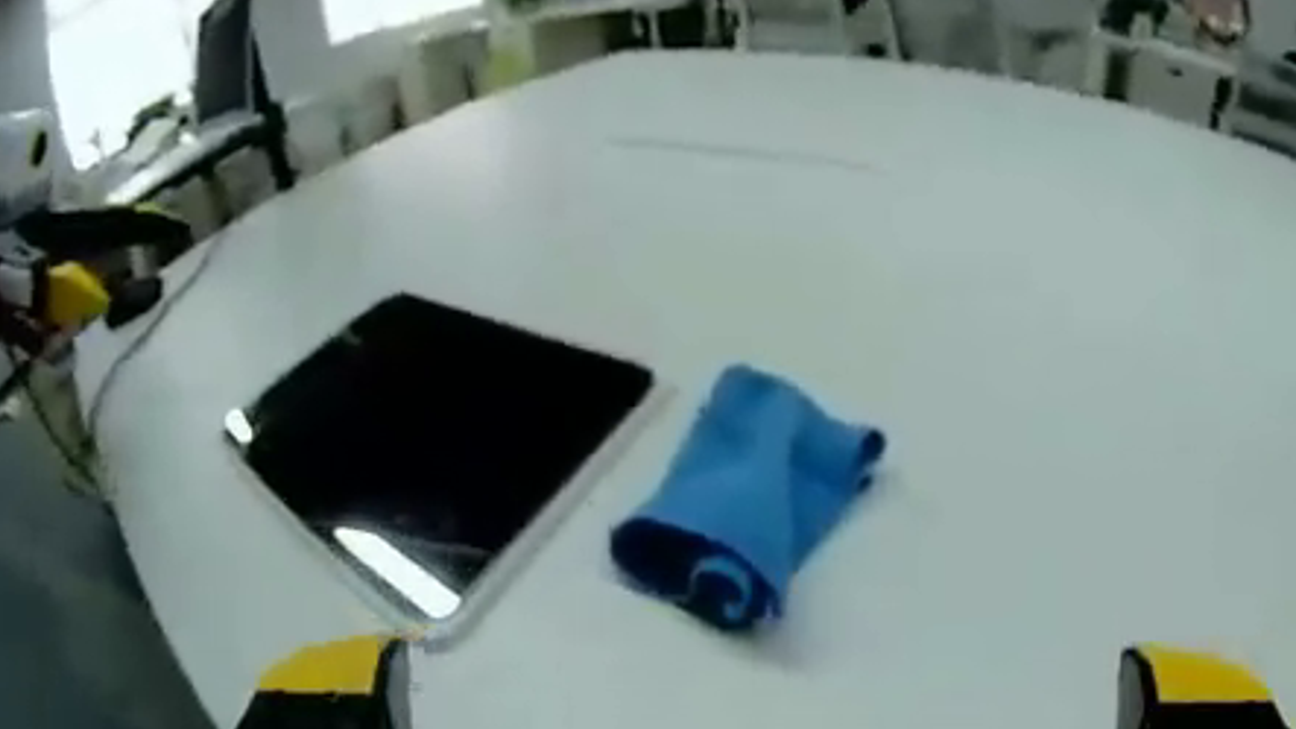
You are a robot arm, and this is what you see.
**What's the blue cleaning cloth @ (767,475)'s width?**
2.3 inches

